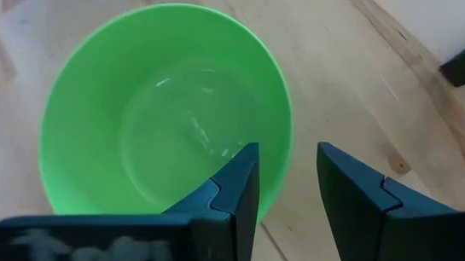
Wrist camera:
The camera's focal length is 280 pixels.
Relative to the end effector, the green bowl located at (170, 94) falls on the left.
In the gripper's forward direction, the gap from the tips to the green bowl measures 6.8 centimeters.
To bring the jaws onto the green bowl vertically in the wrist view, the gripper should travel 0.5 centimeters up.
